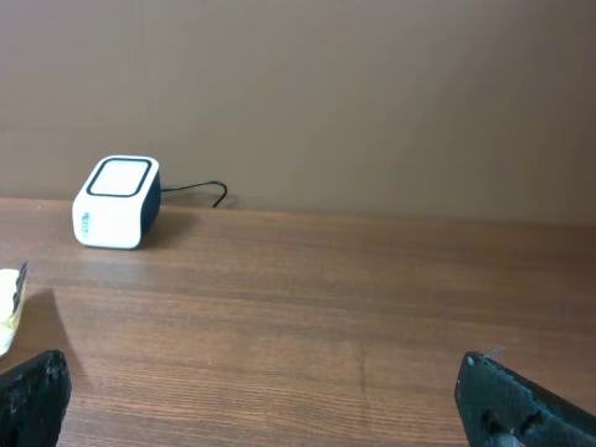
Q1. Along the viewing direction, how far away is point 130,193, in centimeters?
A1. 49.8 centimeters.

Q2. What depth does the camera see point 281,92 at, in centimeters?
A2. 56.5 centimeters.

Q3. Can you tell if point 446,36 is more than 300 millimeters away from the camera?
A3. Yes.

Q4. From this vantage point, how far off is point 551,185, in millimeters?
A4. 626 millimeters.

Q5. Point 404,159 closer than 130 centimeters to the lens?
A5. Yes.

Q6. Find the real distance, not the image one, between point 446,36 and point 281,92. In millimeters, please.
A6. 224 millimeters.

